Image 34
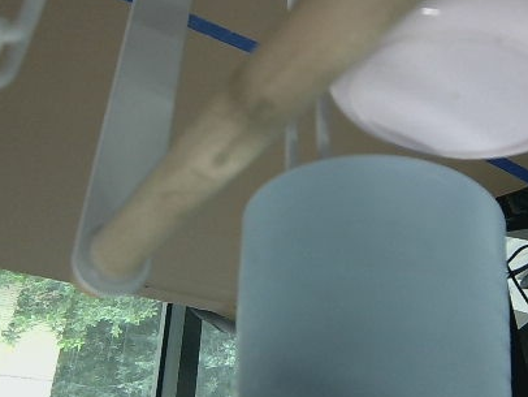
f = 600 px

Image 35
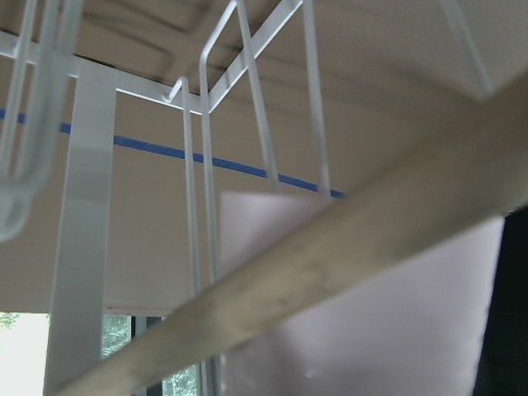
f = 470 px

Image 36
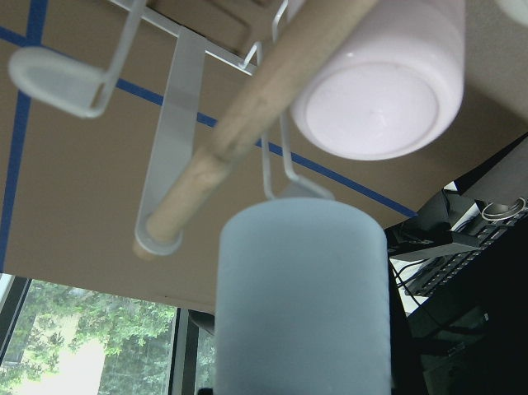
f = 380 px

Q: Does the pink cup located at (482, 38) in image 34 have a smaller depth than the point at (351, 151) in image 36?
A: Yes
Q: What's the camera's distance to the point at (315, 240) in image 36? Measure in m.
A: 0.113
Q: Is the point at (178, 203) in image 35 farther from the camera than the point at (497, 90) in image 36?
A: Yes
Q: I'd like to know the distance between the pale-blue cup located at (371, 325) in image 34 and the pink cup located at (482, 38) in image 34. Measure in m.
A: 0.053
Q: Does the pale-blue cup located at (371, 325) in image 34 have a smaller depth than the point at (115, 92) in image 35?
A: Yes
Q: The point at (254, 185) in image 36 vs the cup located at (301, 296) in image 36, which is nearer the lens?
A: cup located at (301, 296) in image 36
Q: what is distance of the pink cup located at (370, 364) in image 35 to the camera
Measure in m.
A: 0.103
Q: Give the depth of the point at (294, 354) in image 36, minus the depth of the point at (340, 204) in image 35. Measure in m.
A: 0.032
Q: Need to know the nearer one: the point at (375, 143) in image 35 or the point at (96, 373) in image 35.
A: point at (96, 373) in image 35
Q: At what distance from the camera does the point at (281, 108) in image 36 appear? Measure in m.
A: 0.106
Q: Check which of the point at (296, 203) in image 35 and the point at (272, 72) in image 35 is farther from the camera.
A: point at (272, 72) in image 35
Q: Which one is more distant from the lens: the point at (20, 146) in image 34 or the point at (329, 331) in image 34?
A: point at (20, 146) in image 34
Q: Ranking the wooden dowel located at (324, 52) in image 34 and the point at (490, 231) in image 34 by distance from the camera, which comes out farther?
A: point at (490, 231) in image 34
